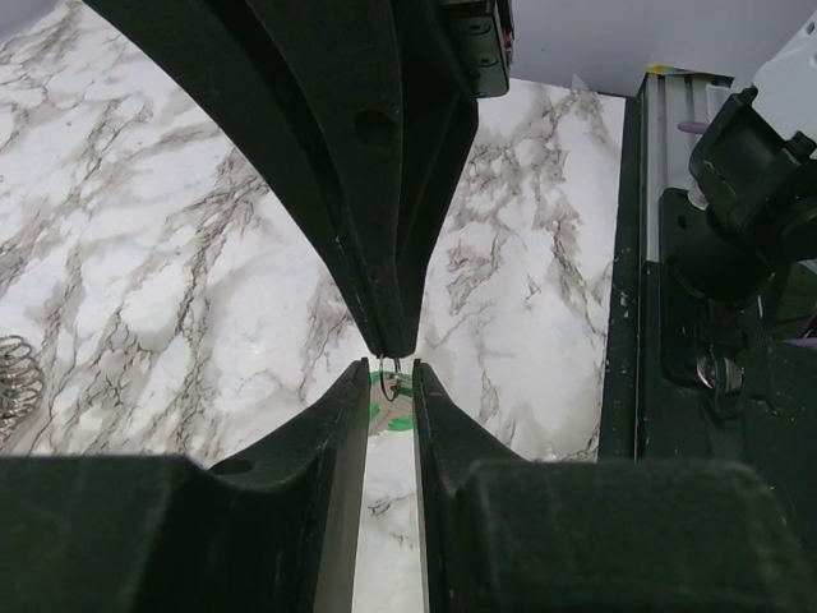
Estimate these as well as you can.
gripper to the grey metal coil: go left or go right?
Answer:
Left
